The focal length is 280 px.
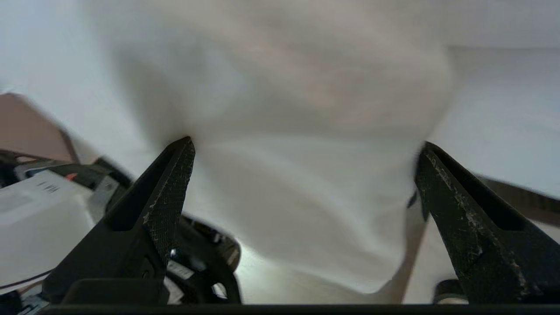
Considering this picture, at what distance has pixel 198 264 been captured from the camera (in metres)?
0.315

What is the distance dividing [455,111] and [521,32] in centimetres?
4.6

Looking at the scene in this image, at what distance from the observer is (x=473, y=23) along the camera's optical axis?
4.85 inches

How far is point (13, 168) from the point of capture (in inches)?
22.98

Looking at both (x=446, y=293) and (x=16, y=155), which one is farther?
(x=16, y=155)

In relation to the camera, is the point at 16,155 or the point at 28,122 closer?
the point at 16,155

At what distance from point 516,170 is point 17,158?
2.727 ft

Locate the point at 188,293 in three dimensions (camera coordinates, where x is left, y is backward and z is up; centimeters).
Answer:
(10.3, -30.8, -15.1)

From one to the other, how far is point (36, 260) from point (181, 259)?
0.267 meters

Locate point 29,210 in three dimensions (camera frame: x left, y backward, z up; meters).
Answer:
(0.379, -0.419, -0.082)

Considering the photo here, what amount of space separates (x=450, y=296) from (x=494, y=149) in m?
0.187

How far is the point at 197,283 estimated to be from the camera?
31.0cm

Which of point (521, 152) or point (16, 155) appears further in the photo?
point (16, 155)

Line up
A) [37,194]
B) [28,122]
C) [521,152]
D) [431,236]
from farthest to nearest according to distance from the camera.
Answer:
[28,122]
[37,194]
[431,236]
[521,152]

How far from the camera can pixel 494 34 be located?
0.406 feet

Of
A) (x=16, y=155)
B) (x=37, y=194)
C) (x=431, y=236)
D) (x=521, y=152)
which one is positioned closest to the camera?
(x=521, y=152)

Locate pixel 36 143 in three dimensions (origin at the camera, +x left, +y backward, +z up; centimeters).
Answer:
(168.3, -192.2, 8.7)

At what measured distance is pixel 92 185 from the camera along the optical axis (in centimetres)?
47.7

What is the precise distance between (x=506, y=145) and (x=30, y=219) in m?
0.564

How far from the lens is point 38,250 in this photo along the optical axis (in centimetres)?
41.7

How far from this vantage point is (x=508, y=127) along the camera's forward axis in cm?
15.1

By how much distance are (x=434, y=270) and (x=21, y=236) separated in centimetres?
54.3

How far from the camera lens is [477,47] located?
128mm
